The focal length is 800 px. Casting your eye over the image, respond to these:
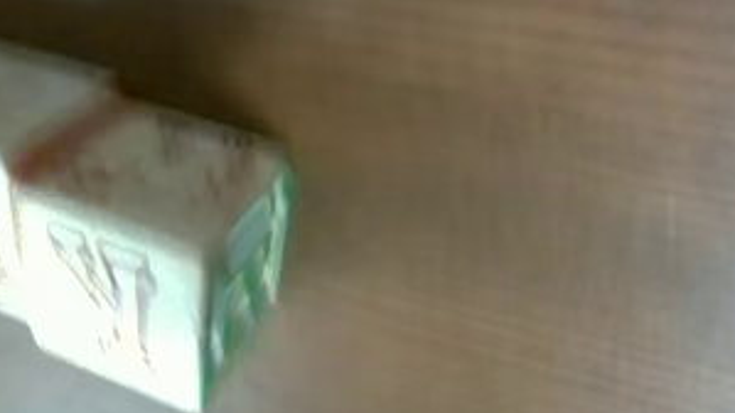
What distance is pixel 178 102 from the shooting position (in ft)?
0.410

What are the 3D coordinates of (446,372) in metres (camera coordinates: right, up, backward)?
(0.012, -0.027, -0.134)

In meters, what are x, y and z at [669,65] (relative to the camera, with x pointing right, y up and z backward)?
(0.034, 0.016, -0.101)

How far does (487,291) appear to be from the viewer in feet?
0.406

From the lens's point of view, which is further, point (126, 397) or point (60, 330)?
point (126, 397)

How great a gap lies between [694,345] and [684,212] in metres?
0.021

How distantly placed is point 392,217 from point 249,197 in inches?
0.95

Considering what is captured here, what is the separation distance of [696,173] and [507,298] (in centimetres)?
3.1

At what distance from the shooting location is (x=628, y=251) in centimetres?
11.4

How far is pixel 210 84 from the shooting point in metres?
0.122

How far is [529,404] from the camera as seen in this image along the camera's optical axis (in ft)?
0.432

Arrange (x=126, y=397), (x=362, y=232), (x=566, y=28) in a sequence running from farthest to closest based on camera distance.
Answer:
(x=126, y=397), (x=362, y=232), (x=566, y=28)

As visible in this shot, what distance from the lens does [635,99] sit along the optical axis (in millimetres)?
104

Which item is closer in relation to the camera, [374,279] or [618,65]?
[618,65]

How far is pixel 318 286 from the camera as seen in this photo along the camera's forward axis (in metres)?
0.134

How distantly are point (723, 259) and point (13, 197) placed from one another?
0.093 m

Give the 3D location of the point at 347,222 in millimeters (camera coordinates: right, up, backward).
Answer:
(-3, -3, -126)

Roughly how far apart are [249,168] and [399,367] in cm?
4.5

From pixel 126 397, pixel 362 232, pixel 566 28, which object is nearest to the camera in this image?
pixel 566 28

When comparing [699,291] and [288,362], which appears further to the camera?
[288,362]

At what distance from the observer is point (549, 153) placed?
0.364ft

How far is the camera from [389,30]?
10.9 centimetres
